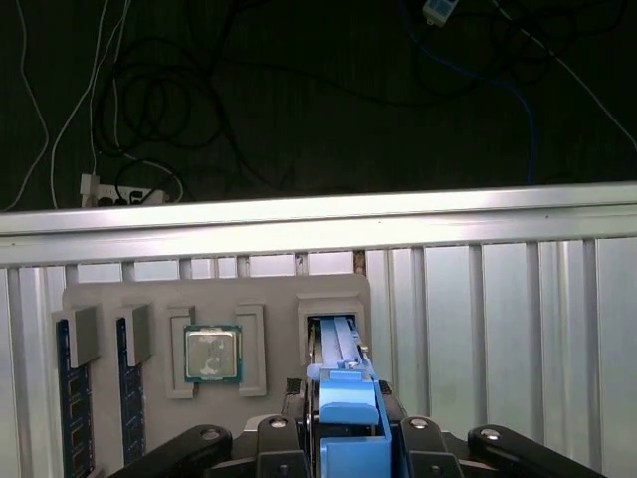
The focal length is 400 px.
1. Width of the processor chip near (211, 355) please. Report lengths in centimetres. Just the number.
3.6
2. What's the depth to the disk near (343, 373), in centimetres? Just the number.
14.0
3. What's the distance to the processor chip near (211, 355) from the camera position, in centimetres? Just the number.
25.1
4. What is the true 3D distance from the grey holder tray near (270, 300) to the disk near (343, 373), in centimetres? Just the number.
13.0
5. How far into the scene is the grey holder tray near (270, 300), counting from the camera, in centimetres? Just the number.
26.3
